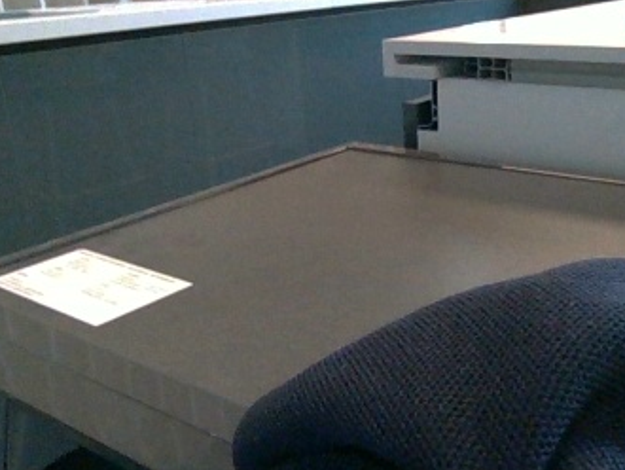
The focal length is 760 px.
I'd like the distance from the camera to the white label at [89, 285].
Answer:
Approximately 51.4 cm.
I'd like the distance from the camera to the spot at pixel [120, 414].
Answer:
Approximately 36.7 cm.
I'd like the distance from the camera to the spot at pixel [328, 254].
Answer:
Approximately 55.5 cm.
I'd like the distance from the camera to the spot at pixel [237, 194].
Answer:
Approximately 72.1 cm.
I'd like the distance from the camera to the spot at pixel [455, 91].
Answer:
Approximately 79.3 cm.
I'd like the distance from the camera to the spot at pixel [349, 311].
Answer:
Approximately 45.9 cm.
